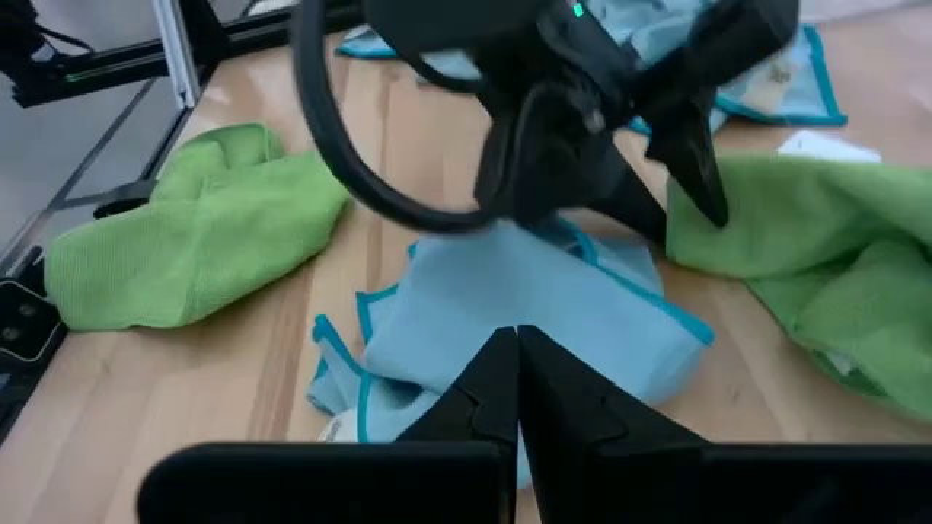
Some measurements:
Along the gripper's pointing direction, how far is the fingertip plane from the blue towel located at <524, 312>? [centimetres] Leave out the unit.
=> 10.3
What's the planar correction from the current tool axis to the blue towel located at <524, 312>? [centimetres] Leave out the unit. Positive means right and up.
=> (1.6, -4.2)
